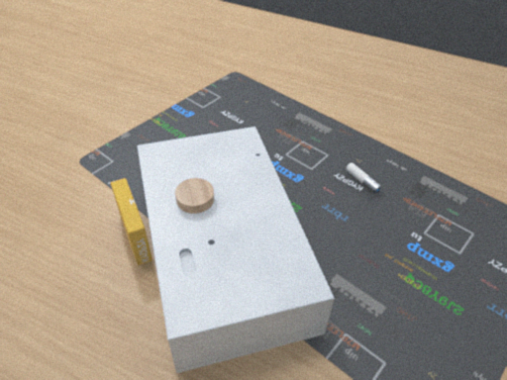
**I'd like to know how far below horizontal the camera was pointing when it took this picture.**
approximately 46 degrees

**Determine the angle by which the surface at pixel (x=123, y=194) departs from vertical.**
approximately 90 degrees

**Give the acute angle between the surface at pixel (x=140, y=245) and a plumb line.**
approximately 0 degrees

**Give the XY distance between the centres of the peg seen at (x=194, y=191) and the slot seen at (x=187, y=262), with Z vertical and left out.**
approximately 6.7 cm

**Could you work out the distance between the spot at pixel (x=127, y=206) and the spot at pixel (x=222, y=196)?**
approximately 8.5 cm

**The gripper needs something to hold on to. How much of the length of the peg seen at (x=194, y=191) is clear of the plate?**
approximately 1.0 cm

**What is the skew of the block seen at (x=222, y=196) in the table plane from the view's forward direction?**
approximately 17 degrees

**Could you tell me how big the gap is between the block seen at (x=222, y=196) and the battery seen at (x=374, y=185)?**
approximately 9.7 cm

